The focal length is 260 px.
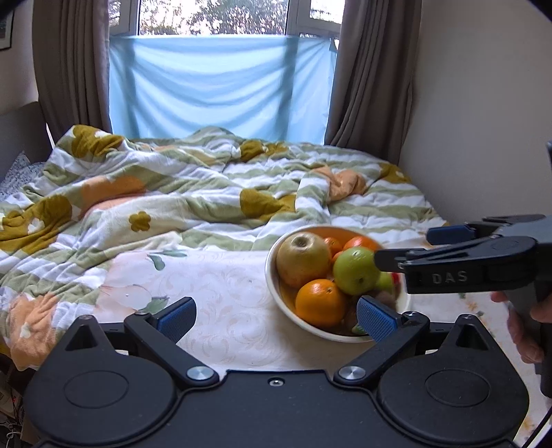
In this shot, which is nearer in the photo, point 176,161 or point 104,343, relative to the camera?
point 104,343

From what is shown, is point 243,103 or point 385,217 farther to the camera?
point 243,103

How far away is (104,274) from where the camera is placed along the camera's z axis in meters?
0.525

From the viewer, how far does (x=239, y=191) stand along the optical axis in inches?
29.23

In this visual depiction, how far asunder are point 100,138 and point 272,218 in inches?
29.84

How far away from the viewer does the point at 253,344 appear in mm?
266

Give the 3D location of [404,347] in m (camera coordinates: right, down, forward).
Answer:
(0.042, 0.035, 0.072)

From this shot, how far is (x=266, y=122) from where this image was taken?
1.378 meters

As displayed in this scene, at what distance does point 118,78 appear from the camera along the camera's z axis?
102.4cm

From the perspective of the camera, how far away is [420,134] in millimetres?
1095

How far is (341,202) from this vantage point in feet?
2.845

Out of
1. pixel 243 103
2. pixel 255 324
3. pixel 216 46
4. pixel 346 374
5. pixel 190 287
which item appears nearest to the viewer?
pixel 346 374

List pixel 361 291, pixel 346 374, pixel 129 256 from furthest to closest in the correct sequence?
pixel 129 256
pixel 361 291
pixel 346 374

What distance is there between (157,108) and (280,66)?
0.724m

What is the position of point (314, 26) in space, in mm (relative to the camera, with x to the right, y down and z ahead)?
(207, -1176, 1036)

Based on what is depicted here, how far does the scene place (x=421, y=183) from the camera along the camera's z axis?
1.144m

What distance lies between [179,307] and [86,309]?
475 mm

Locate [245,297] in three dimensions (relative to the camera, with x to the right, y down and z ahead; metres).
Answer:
(-0.038, 0.071, 0.313)

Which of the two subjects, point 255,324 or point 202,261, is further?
point 202,261

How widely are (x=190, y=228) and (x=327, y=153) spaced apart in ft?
2.616

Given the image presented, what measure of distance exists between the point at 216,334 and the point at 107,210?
59.8 cm

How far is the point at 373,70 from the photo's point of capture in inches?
41.54

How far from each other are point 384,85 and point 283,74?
22.16 inches
